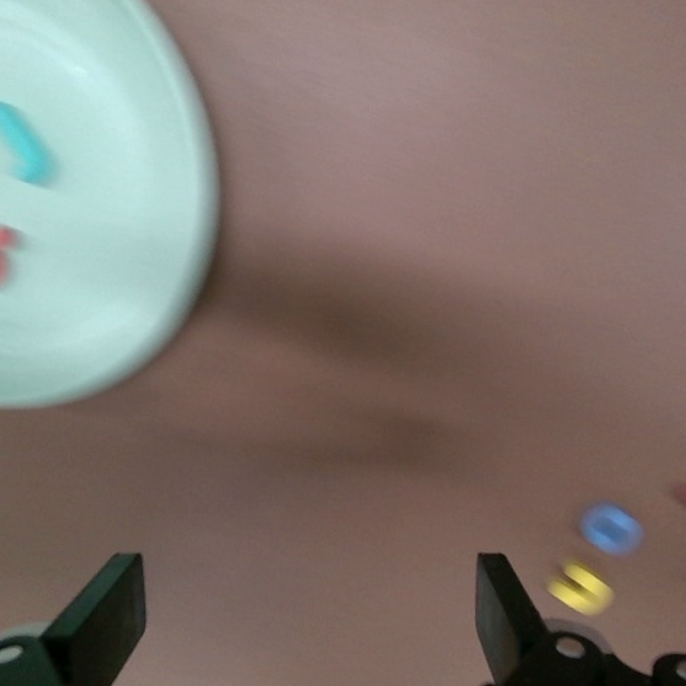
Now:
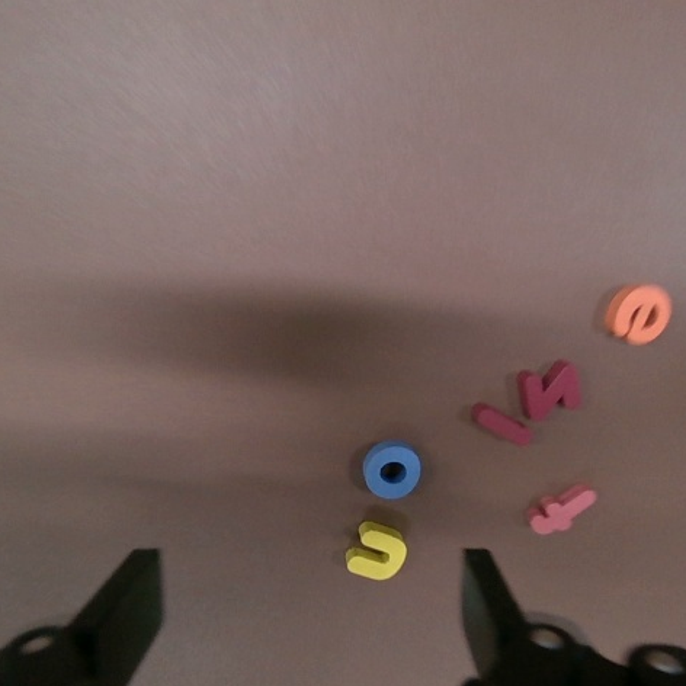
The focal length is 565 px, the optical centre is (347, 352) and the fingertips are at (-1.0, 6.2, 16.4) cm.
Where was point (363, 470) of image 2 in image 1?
[583, 522]
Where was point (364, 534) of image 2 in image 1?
[566, 566]
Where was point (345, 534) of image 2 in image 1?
[552, 565]
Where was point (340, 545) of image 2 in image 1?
[546, 573]
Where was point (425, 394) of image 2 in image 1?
[648, 475]
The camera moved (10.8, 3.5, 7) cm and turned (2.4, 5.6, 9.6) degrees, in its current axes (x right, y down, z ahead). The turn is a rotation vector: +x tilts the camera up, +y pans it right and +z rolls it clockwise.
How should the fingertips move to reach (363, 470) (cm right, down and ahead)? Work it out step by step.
In image 1: (583, 522)
Lens distortion: small
Without the rotation = (583, 522) rotated by (-2.4, -5.6, -9.6) degrees = (549, 505)
Disparity in x = 549 − 363 = 186 px
Pixels from centre = 549 − 347 = 202 px
Depth = (focal length × move right − pixels from centre × move ahead) / disparity = (565 × 10.8 − 202 × 7) / 186 = (6102 − 1414) / 186 = 4688 / 186 = 25.2 cm
Right of the camera = (x − centre x) × depth / focal length = (363 − 347) × 25.2 / 565 = 0.7 cm
Down from the camera = (y − centre y) × depth / focal length = (470 − 352) × 25.2 / 565 = 5.3 cm
From the fingertips = (right, down, depth) − fingertips = (0.7, 5.3, 25.2) − (-1.0, 6.2, 16.4) = (1.7, -0.9, 8.8) cm
Between the fingers? no
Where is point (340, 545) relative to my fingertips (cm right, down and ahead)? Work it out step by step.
In image 1: (546, 573)
Lens distortion: small
Without the rotation = (546, 573) rotated by (-2.4, -5.6, -9.6) degrees = (524, 562)
Disparity in x = 524 − 340 = 184 px
Pixels from centre = 524 − 347 = 177 px
Depth = (focal length × move right − pixels from centre × move ahead) / disparity = (565 × 10.8 − 177 × 7) / 184 = (6102 − 1239) / 184 = 4863 / 184 = 26.4 cm
Right of the camera = (x − centre x) × depth / focal length = (340 − 347) × 26.4 / 565 = -0.3 cm
Down from the camera = (y − centre y) × depth / focal length = (545 − 352) × 26.4 / 565 = 9.0 cm
From the fingertips = (right, down, depth) − fingertips = (-0.3, 9.0, 26.4) − (-1.0, 6.2, 16.4) = (0.7, 2.8, 10.0) cm
Between the fingers? no
